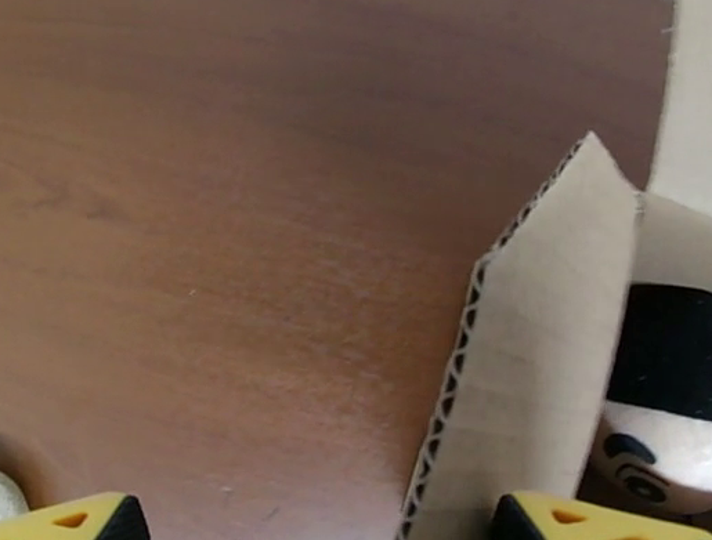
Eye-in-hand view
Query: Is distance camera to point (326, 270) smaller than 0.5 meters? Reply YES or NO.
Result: YES
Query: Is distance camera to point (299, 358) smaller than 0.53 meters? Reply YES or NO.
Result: YES
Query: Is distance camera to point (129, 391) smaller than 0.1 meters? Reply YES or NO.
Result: NO
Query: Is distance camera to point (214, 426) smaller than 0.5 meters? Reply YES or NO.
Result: YES
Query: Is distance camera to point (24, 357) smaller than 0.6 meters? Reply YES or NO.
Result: YES
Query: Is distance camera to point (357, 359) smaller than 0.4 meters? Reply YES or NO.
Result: YES
